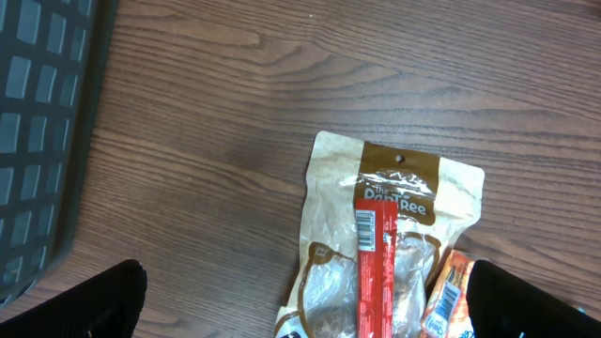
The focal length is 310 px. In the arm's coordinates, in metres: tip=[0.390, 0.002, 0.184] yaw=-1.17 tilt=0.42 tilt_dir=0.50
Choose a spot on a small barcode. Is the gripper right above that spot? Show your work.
Small barcode: at (366, 215)
Going straight down, the gripper lands at: (309, 199)
Offset right in the picture ≈ 0.047 m
Offset up in the picture ≈ -0.009 m
Picture right, in the arm's axes = (cos(yaw), sin(yaw)) = (cos(-1.17), sin(-1.17)) = (0.390, -0.921)
Picture up, in the arm's axes = (-sin(yaw), cos(yaw)) = (0.921, 0.390)
Move = offset right · picture right + offset up · picture up = 0.047 · (0.390, -0.921) + (-0.009) · (0.921, 0.390) = (0.010, -0.047) m
Target = tip + move = (0.390, 0.002) + (0.010, -0.047) = (0.400, -0.045) m
Distance to move = √(0.010² + (-0.047)²) = 0.048 m
Lined up (within 0.02 m)? 0.048 ≥ 0.02, so no
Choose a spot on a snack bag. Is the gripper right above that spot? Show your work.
Snack bag: at (358, 170)
Going straight down, the gripper lands at: (309, 199)
Offset right in the picture ≈ 0.042 m
Offset up in the picture ≈ 0.027 m
Picture right, in the arm's axes = (cos(yaw), sin(yaw)) = (cos(-1.17), sin(-1.17)) = (0.390, -0.921)
Picture up, in the arm's axes = (-sin(yaw), cos(yaw)) = (0.921, 0.390)
Move = offset right · picture right + offset up · picture up = 0.042 · (0.390, -0.921) + 0.027 · (0.921, 0.390) = (0.041, -0.028) m
Target = tip + move = (0.390, 0.002) + (0.041, -0.028) = (0.431, -0.026) m
Distance to move = √(0.041² + (-0.028)²) = 0.050 m
Lined up (within 0.02 m)? 0.050 ≥ 0.02, so no
